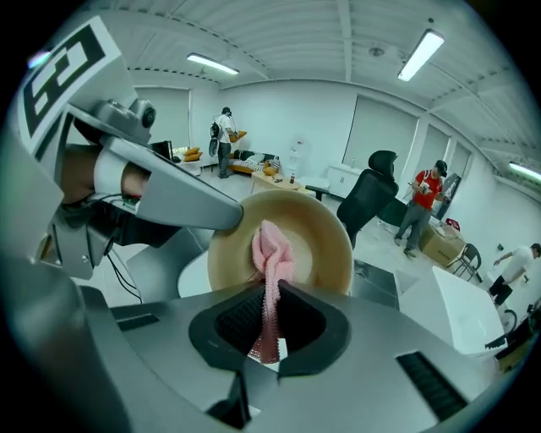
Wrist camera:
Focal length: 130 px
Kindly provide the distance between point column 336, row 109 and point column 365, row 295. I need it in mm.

about 3431 mm

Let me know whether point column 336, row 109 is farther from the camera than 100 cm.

yes

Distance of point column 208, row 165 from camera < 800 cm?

yes

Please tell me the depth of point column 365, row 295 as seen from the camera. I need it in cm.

about 29 cm

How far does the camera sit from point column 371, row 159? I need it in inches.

about 32 in

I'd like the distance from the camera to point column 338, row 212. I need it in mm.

about 1149 mm

